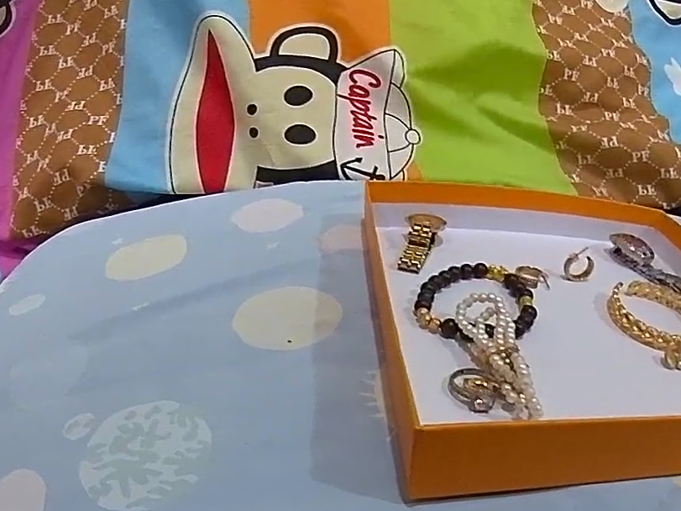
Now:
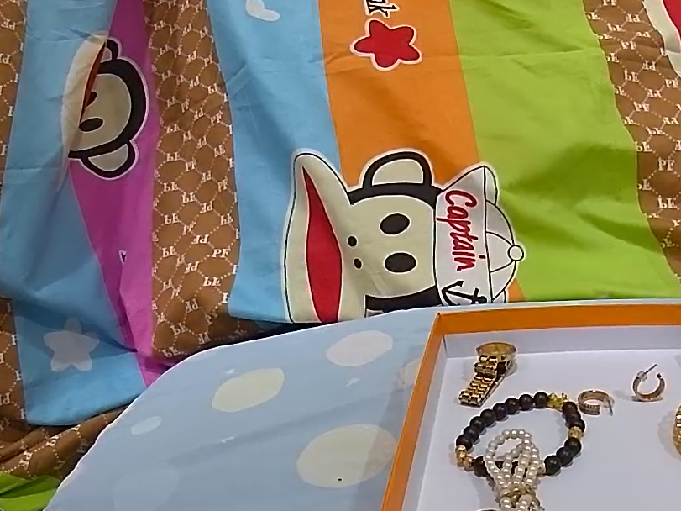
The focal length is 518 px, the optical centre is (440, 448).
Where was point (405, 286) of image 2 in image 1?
[303, 158]
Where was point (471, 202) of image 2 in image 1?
[375, 83]
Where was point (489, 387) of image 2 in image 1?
[424, 256]
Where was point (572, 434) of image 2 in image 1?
[525, 302]
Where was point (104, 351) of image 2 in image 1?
out of view
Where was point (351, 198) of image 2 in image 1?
[257, 65]
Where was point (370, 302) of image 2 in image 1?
[261, 173]
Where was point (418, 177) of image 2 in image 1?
[324, 53]
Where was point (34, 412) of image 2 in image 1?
out of view
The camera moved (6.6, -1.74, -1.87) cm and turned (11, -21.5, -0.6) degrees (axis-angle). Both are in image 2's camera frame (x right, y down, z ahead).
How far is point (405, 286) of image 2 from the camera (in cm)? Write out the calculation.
Match in image 1: (303, 158)
Lens distortion: too large to triangulate
Estimated depth ≈ 41.5 cm
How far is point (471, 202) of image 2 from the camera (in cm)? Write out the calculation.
Match in image 1: (375, 83)
Lens distortion: too large to triangulate
Estimated depth ≈ 42.7 cm
